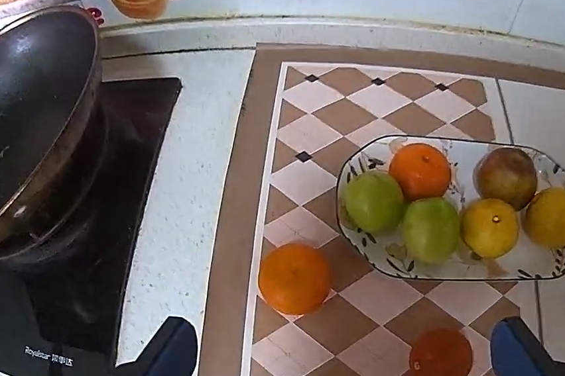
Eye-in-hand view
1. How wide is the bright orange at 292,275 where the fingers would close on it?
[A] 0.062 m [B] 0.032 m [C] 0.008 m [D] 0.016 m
A
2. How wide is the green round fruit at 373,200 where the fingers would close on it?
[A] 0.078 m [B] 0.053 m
B
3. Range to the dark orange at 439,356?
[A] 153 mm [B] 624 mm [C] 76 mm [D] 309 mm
D
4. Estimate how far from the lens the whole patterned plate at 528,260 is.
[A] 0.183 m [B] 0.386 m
B
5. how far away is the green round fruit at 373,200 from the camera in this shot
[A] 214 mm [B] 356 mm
B
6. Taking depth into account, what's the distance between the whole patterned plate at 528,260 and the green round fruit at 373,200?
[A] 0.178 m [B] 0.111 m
A
